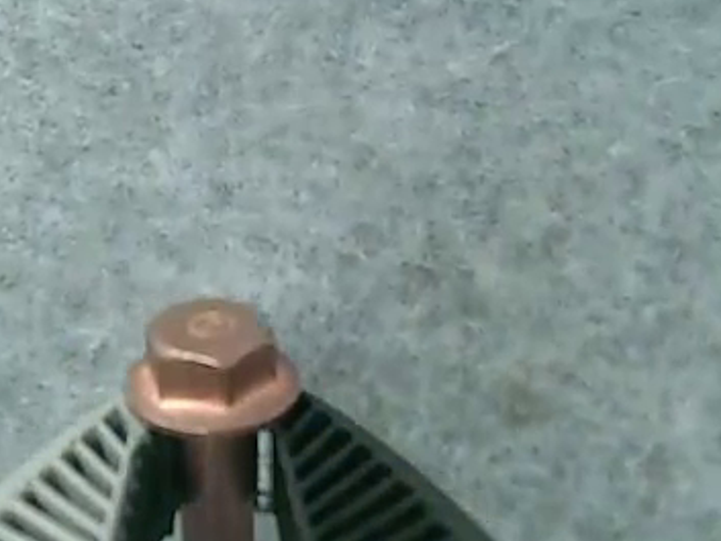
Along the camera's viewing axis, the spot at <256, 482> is 4.6 inches out.
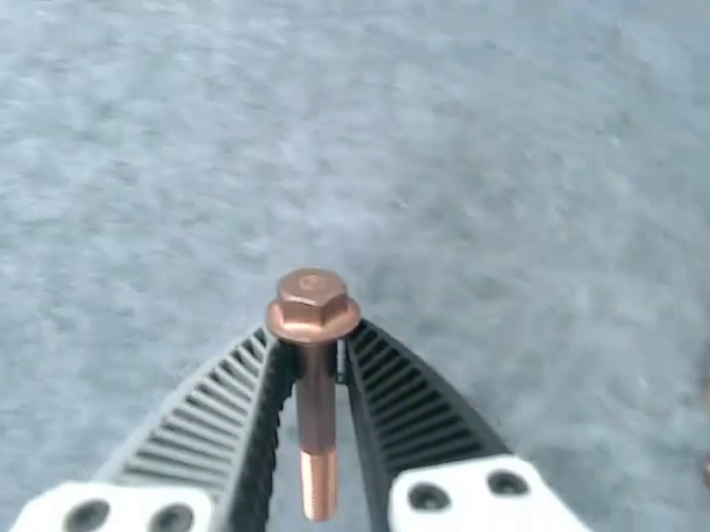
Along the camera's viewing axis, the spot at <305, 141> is 7.6 inches out.
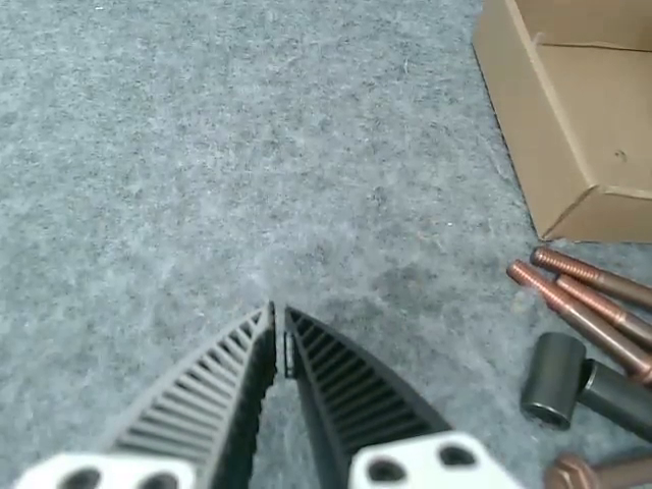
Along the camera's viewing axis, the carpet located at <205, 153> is 8.7 inches out.
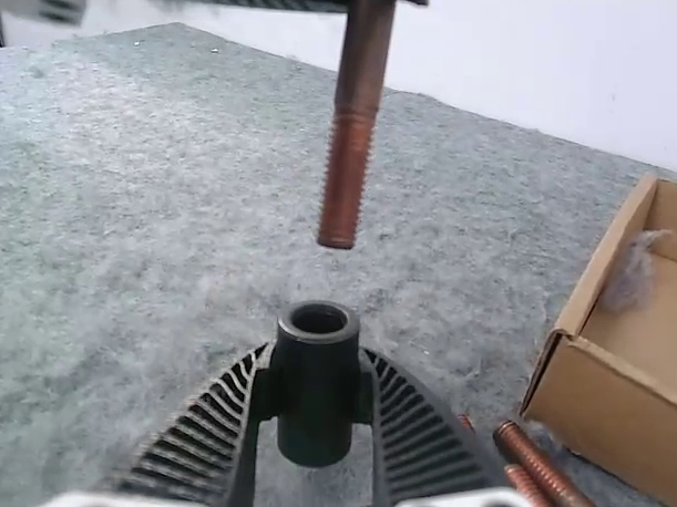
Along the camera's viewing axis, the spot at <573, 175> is 15.1 inches out.
